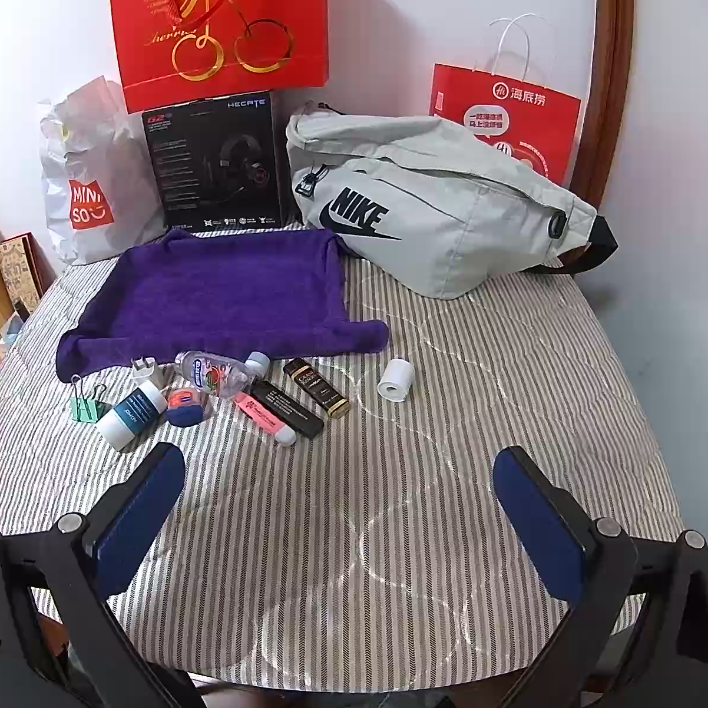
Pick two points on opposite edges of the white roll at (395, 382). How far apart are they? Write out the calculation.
Physical size ≈ 4.2 cm
Edges: (388, 400), (405, 360)
Apparent size = √((405 - 388)² + (400 - 360)²) = 43 px
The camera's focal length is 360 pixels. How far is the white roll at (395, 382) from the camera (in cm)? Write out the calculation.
Distance from the camera = focal length × physical size / apparent size = 360 × 4.2 / 43 = 35.2 cm
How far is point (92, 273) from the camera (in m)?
0.524
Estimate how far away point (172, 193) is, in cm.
52.6
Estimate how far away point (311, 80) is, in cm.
40.0
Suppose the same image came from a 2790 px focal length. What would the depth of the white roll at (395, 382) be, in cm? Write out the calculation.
Distance from the camera = focal length × physical size / apparent size = 2790 × 4.2 / 43 = 272.5 cm
